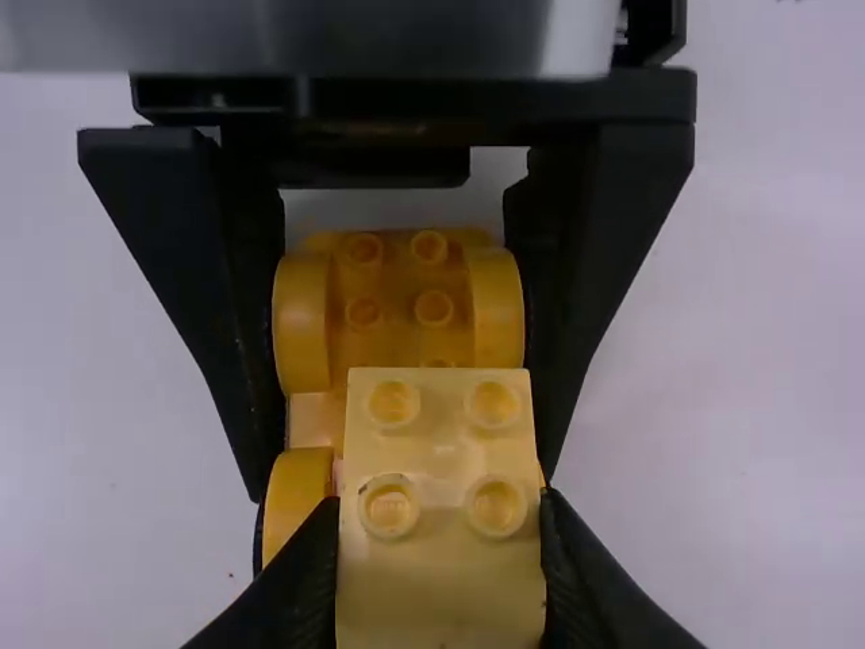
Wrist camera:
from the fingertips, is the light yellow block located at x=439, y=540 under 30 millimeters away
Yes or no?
yes
